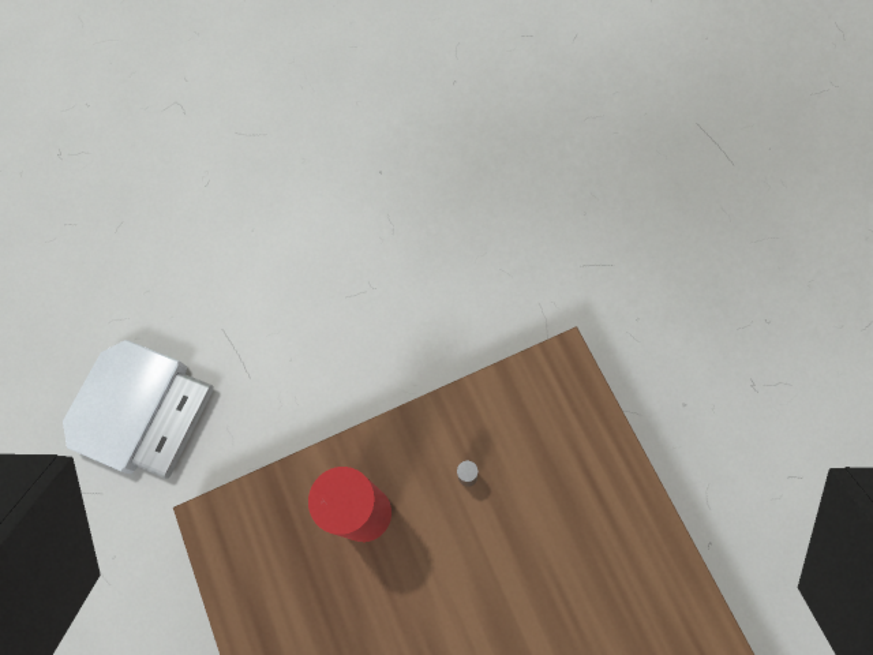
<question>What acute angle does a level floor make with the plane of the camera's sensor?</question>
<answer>19°.</answer>
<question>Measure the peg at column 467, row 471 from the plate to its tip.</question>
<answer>1.1 centimeters.</answer>
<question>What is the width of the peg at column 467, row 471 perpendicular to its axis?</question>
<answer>0.6 centimeters.</answer>
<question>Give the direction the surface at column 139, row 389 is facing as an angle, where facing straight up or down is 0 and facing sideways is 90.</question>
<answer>0°.</answer>
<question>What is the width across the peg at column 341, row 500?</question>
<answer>1.6 centimeters.</answer>
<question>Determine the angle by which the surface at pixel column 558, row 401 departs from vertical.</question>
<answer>90°.</answer>
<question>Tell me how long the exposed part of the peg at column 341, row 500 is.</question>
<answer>3.8 centimeters.</answer>
